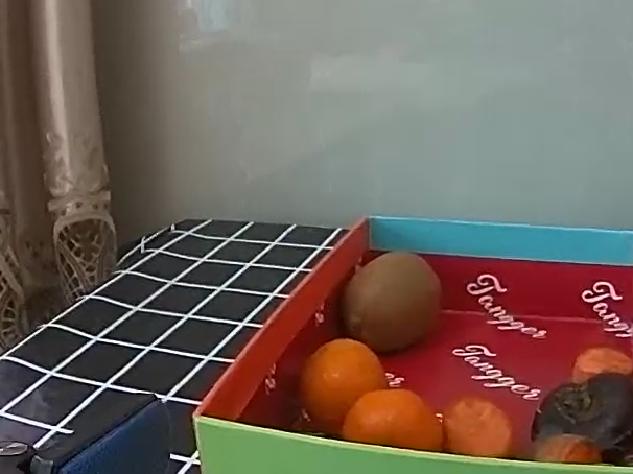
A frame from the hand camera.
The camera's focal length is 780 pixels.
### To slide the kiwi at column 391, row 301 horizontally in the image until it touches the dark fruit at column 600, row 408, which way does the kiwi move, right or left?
right

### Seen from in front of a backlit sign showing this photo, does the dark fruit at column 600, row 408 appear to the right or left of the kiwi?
right

